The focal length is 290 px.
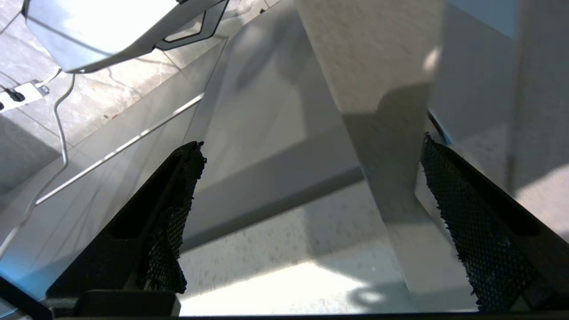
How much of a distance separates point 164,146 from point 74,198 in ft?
0.843

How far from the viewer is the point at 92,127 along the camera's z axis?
994 millimetres

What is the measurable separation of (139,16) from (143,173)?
369 mm

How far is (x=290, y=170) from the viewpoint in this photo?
24.1 centimetres

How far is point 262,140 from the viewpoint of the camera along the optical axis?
11.71 inches

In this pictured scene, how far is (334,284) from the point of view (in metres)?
0.146

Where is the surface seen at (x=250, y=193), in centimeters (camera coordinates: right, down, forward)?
(-3.1, 2.7, 25.1)

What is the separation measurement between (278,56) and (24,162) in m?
1.114

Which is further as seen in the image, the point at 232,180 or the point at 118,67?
the point at 118,67

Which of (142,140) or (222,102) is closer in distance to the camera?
(222,102)

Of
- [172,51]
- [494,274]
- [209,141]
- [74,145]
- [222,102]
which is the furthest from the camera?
[74,145]

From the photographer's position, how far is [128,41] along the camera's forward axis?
2.029 ft

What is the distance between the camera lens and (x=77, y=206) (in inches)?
20.15

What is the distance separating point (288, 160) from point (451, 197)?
0.540 ft

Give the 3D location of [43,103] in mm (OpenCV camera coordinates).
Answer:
(-789, -191, 920)

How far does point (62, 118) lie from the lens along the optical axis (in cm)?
96.1

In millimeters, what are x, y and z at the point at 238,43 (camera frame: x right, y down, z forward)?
(-109, -271, 651)

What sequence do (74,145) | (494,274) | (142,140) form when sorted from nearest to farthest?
(494,274)
(142,140)
(74,145)

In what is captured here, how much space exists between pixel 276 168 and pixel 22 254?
0.558 m

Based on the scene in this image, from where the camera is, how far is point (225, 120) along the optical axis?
0.385 meters

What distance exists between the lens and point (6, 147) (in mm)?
985

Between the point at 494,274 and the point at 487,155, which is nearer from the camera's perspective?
the point at 494,274

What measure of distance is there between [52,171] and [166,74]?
479 mm
